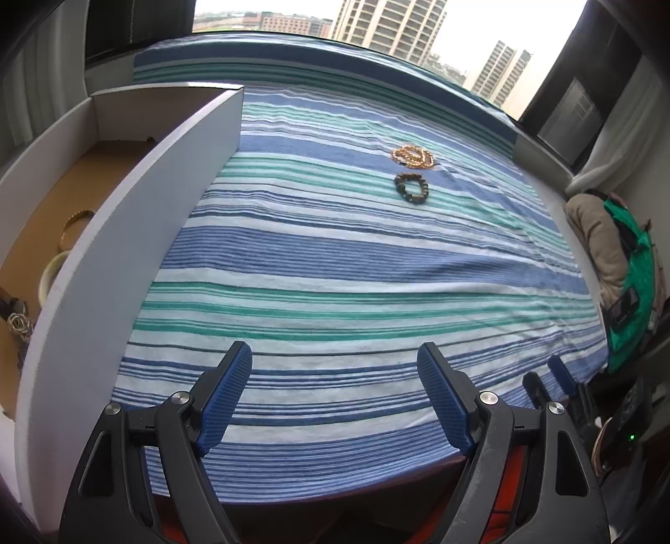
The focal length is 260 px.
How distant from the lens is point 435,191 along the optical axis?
15.80 inches

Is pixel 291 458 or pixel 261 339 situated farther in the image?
pixel 261 339

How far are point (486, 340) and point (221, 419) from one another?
0.298m

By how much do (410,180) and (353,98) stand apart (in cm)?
33.2

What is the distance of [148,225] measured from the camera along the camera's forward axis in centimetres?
17.1

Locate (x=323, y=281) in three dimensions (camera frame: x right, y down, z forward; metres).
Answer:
(-0.009, 0.004, 0.252)

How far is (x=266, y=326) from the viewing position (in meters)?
0.215

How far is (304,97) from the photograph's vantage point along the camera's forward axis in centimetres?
48.6

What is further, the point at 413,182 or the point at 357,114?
the point at 357,114

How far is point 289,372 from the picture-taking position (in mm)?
199

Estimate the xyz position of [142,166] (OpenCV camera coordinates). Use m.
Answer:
(-0.145, -0.085, 0.144)

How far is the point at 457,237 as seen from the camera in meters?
0.348

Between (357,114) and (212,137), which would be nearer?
(212,137)

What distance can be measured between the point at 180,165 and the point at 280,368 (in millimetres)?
203

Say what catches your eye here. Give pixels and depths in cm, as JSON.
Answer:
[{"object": "striped cloth", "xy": [356, 260], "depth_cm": 27.7}, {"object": "box", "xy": [126, 234], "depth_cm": 14.4}]

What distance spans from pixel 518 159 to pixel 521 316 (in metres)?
0.783

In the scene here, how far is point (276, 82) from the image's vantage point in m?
0.499

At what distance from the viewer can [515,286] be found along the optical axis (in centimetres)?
33.6
